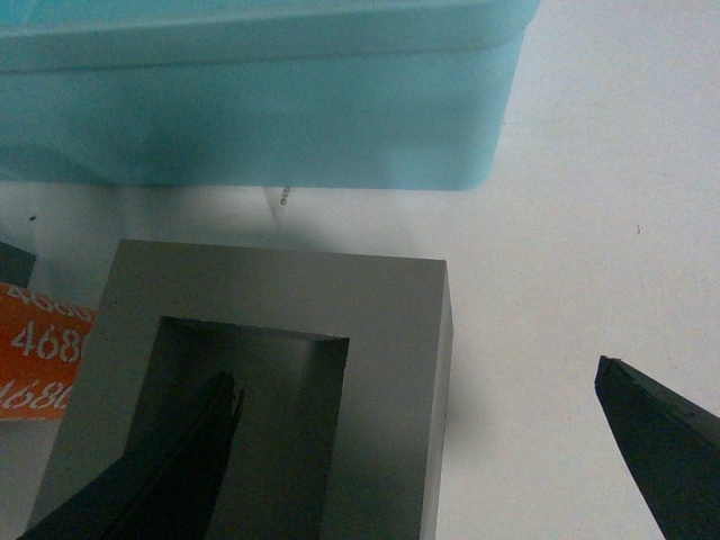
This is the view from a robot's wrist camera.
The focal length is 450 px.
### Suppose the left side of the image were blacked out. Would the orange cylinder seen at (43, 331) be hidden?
yes

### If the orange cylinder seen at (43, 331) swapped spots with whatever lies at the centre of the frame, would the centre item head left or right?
left

